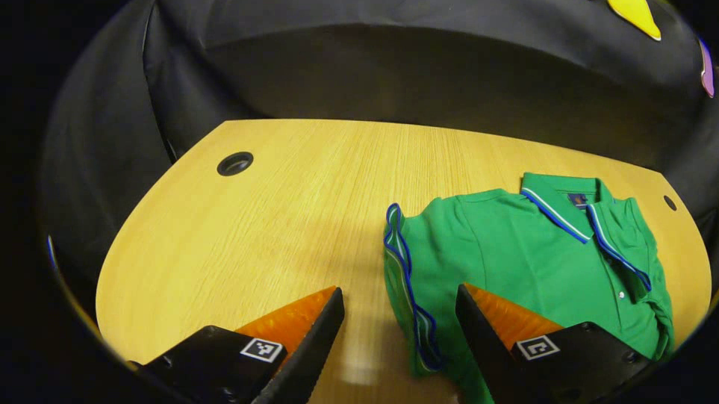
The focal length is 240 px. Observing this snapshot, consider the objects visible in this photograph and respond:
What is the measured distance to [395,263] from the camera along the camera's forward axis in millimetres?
173

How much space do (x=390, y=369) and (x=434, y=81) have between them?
0.347m

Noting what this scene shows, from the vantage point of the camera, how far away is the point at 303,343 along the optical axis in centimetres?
8.8

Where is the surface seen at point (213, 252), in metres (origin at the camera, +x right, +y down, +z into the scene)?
(-0.142, 0.055, 0.194)

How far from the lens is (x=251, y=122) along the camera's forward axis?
0.367 m

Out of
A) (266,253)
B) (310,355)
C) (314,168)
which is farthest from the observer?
(314,168)

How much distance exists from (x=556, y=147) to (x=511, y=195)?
0.686ft

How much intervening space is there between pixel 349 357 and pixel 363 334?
0.89 inches

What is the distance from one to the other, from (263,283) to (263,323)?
0.259ft

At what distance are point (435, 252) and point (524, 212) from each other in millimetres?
110

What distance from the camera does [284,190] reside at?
24.8cm

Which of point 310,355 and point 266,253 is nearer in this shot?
point 310,355

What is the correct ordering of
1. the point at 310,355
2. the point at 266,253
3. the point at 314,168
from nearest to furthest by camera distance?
the point at 310,355 → the point at 266,253 → the point at 314,168

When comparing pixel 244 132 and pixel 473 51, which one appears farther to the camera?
pixel 244 132

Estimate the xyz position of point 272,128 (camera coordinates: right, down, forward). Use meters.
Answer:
(-0.142, -0.128, 0.345)

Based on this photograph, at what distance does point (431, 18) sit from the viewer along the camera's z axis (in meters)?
0.190

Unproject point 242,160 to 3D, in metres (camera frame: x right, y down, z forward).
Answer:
(-0.161, -0.060, 0.292)

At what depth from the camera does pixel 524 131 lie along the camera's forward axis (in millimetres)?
288

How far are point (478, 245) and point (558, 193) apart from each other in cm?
13.9

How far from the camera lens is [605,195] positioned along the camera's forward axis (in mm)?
190

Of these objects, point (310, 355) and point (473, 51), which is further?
point (473, 51)

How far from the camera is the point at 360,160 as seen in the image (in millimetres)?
278

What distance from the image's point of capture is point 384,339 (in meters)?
0.140
